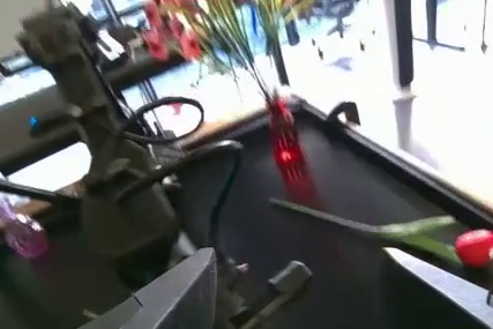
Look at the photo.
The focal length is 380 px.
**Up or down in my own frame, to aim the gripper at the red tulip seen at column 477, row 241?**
down

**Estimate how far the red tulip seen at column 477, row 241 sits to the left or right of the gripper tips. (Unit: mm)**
217 to the right

